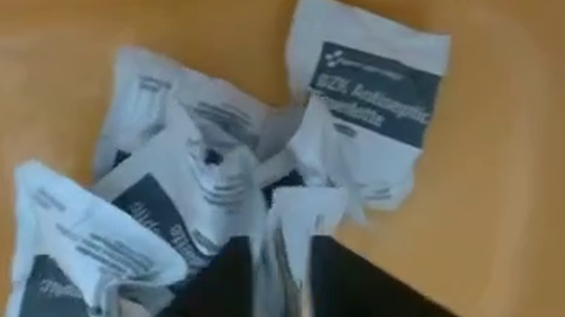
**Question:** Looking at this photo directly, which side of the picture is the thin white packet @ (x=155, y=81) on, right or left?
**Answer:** left

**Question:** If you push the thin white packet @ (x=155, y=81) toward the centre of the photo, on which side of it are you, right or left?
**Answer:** left

